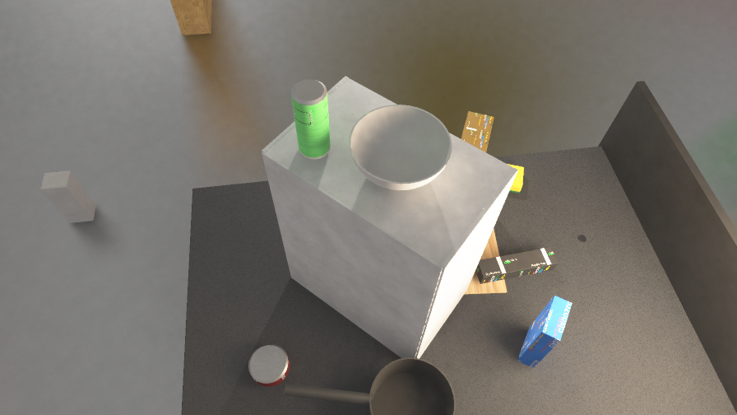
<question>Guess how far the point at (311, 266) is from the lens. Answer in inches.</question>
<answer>Around 43.8 inches.</answer>
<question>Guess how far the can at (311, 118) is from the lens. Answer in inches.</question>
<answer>About 30.6 inches.</answer>
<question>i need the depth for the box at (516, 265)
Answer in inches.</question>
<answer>The depth is 49.3 inches.</answer>
